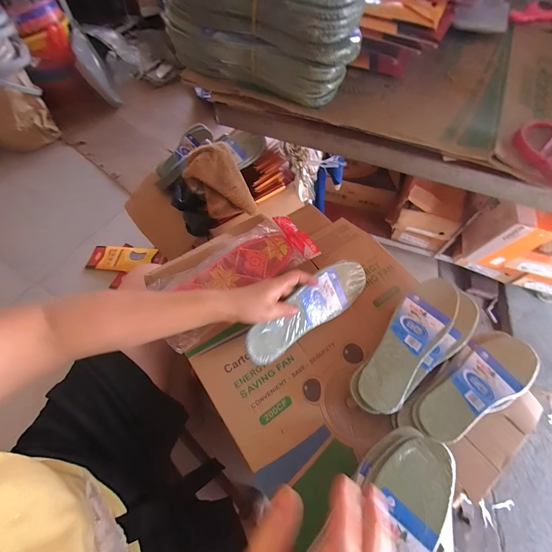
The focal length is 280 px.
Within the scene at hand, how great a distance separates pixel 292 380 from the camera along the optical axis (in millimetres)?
422

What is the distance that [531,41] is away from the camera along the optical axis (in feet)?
1.158

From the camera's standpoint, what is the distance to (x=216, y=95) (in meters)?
0.339

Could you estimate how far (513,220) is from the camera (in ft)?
2.324

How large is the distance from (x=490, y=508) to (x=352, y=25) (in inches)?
46.64

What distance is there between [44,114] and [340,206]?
4.227 ft

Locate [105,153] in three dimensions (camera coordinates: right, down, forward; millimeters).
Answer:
(-858, -614, 1383)

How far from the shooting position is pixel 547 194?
290 mm

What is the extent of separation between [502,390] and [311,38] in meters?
0.498

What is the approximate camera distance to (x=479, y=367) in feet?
1.349

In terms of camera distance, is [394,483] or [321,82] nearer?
[321,82]

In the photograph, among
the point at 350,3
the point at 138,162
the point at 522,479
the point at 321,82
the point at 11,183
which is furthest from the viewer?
the point at 138,162

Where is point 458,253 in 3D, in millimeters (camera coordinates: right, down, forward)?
(623, -77, 941)

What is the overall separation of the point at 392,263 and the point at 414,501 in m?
0.367

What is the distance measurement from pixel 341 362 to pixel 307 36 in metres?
0.412

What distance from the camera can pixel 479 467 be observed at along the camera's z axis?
375mm

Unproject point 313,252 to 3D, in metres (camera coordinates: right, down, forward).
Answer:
(0.072, -0.045, 0.529)

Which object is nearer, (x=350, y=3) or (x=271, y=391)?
(x=350, y=3)

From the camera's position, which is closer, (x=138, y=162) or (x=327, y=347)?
(x=327, y=347)

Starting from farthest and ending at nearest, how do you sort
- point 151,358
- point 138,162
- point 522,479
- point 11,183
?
1. point 138,162
2. point 11,183
3. point 522,479
4. point 151,358

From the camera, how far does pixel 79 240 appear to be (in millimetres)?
1160

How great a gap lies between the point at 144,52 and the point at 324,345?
1868 millimetres

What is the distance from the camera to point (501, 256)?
0.817 meters
